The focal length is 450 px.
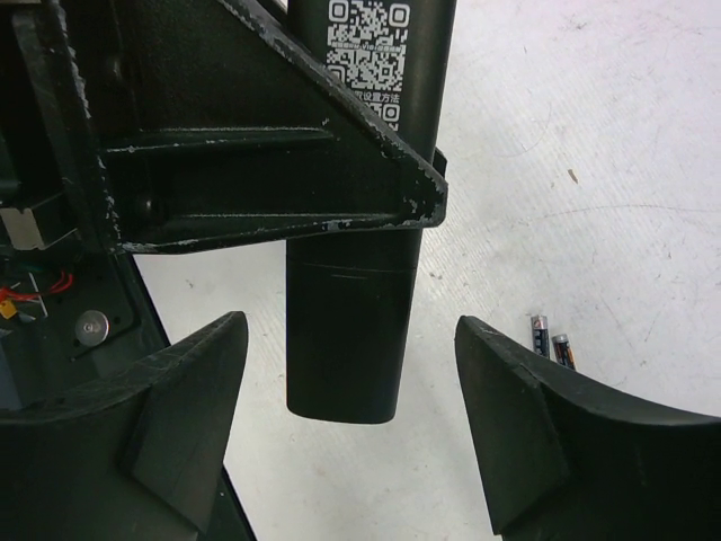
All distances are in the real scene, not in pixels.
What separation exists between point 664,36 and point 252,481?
1.547ft

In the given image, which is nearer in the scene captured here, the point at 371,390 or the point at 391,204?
the point at 391,204

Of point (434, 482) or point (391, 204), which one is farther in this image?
point (434, 482)

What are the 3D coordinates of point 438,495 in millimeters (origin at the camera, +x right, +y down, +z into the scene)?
(59, 166, 324)

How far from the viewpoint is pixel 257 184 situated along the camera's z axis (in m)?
0.112

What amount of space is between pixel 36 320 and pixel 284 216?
0.371 metres

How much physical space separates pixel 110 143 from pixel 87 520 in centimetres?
7.3

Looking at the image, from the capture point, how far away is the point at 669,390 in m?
0.313

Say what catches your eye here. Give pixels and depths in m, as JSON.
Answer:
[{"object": "remote", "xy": [346, 339], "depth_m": 0.141}]

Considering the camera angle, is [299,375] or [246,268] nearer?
[299,375]

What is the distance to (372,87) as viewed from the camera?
0.364 ft

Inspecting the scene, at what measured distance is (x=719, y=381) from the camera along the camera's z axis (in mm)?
310

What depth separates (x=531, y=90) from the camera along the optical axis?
35.0cm

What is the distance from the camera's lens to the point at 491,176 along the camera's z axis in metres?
0.346

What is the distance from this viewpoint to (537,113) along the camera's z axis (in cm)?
34.7

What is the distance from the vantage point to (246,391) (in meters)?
0.351

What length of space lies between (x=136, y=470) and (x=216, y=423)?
4.4 centimetres

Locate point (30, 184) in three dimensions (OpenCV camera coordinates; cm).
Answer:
(-6.9, -1.8, 9.3)
